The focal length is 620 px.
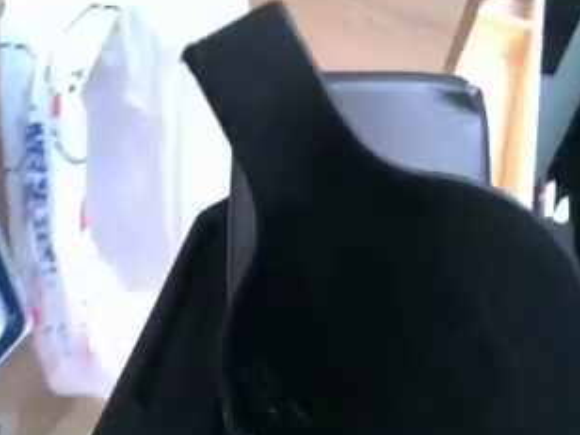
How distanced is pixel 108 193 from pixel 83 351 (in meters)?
0.150

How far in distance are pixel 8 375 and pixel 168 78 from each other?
0.276 metres

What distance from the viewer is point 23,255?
0.422 metres

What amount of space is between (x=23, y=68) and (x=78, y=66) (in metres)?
0.044

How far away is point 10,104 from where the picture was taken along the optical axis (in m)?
0.378

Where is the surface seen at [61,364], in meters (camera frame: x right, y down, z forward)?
(-0.180, 0.115, 0.477)

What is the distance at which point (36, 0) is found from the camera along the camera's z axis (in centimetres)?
35.9

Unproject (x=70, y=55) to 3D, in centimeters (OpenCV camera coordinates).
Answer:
(-12.2, -9.0, 34.7)

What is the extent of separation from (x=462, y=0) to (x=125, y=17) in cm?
47.8

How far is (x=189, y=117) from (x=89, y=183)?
0.101 metres

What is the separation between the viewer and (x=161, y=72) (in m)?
0.494

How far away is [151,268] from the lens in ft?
1.927

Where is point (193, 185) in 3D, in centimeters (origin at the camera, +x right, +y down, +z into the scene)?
(-8.4, -2.8, 53.9)

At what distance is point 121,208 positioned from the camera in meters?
0.552

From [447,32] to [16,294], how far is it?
629mm

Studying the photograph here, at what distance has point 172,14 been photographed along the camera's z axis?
16.65 inches

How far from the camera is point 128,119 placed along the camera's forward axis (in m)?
0.527

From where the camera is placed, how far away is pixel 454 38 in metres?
0.798
